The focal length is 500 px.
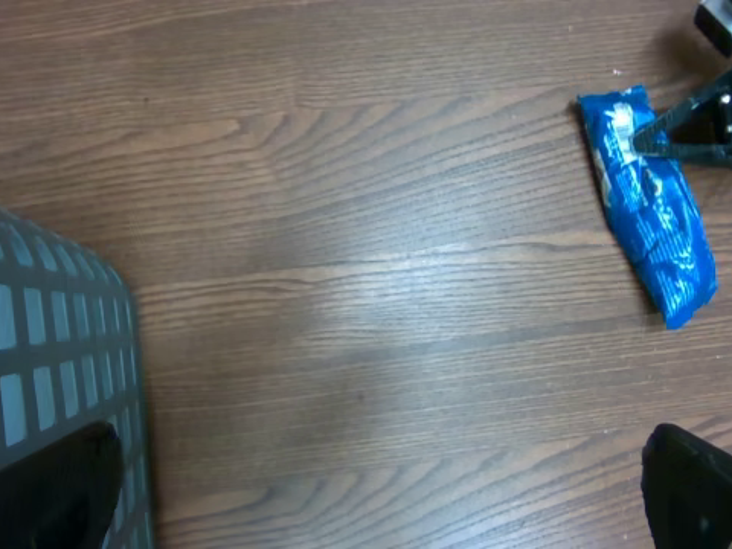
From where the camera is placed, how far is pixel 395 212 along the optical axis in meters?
0.394

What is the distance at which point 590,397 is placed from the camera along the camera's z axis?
0.390 meters

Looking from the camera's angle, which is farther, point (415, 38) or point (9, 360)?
point (415, 38)

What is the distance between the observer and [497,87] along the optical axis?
40.4cm

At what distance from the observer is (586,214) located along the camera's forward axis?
400 mm

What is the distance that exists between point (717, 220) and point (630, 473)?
220 millimetres

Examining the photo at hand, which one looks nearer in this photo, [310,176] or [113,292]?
[113,292]

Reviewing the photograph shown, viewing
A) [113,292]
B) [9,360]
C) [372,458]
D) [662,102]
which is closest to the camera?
[9,360]

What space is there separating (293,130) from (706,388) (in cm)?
39.4

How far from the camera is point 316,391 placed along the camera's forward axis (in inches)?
15.12

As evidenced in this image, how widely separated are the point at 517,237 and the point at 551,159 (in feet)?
0.232

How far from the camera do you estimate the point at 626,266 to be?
1.305 feet

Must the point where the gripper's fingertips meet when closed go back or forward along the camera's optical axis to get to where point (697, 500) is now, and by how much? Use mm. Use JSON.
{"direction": "back", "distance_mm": 18}

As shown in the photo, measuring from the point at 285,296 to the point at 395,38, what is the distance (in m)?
0.227

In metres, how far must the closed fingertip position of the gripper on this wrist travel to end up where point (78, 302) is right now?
0.232

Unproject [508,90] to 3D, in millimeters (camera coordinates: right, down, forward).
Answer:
(117, -151, 404)

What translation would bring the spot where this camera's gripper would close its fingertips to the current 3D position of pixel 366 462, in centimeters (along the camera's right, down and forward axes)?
(0.0, 11.2, 28.7)

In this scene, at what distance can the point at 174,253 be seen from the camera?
386mm

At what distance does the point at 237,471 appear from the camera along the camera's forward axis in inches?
14.92

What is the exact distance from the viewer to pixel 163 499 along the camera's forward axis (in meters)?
0.377

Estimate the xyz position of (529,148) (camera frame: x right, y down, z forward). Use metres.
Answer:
(0.134, -0.103, 0.401)

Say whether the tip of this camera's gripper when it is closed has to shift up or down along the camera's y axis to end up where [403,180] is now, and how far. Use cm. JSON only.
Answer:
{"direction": "up", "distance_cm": 10.9}

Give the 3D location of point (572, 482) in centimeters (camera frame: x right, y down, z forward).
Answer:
(16.4, 16.5, 38.6)

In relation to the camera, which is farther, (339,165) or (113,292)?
(339,165)

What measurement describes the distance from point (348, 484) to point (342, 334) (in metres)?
0.115

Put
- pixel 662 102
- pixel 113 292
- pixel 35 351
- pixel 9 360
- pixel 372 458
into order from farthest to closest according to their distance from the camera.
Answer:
pixel 662 102 → pixel 372 458 → pixel 113 292 → pixel 35 351 → pixel 9 360
